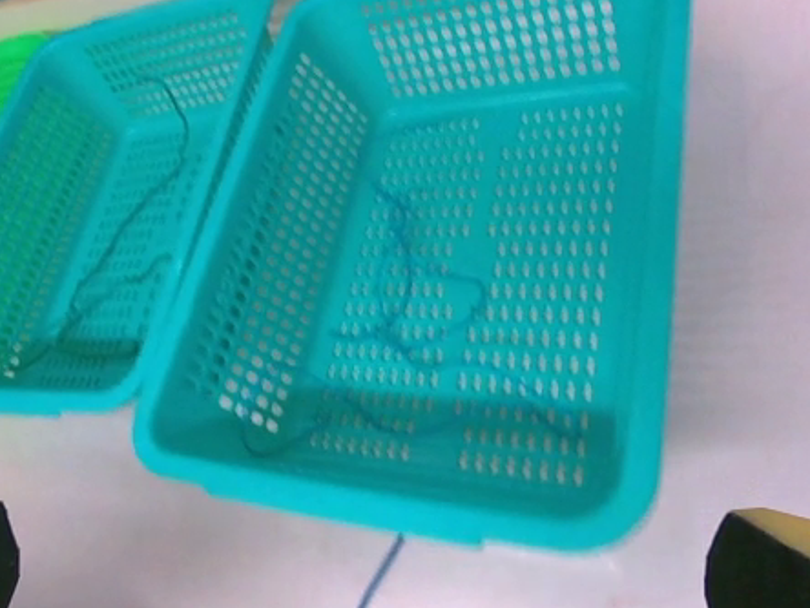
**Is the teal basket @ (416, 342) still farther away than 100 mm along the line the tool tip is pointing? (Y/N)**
Y

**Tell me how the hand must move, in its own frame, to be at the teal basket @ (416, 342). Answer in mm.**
right: 37, then down: 163, then forward: 317

